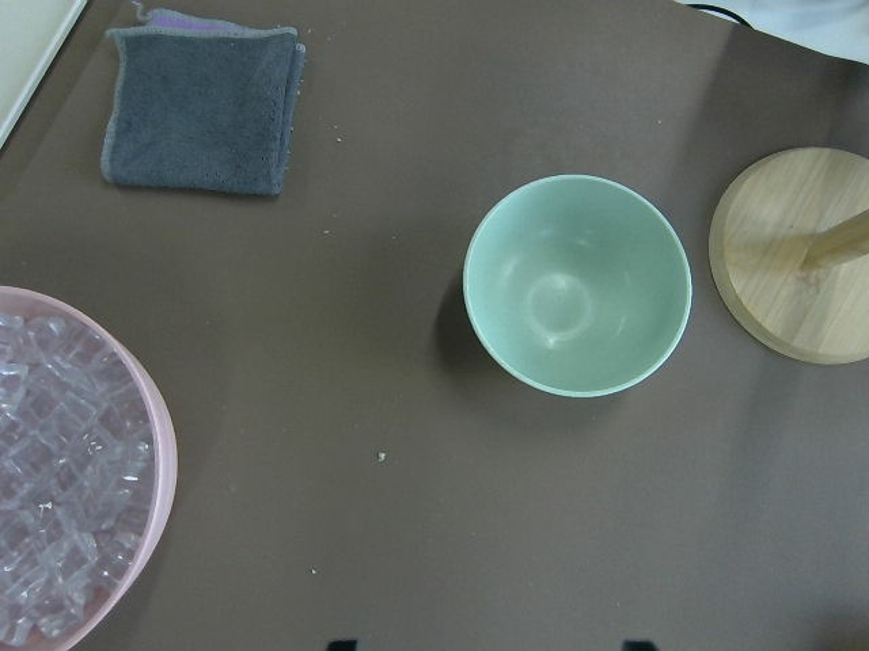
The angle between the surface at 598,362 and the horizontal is 51°.
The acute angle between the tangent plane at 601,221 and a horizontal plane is 54°.
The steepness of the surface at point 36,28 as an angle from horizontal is 0°.
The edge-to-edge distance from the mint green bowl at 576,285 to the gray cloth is 14cm.
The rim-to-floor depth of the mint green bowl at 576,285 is 5cm.
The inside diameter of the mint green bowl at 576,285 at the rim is 12cm.
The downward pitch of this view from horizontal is 81°.
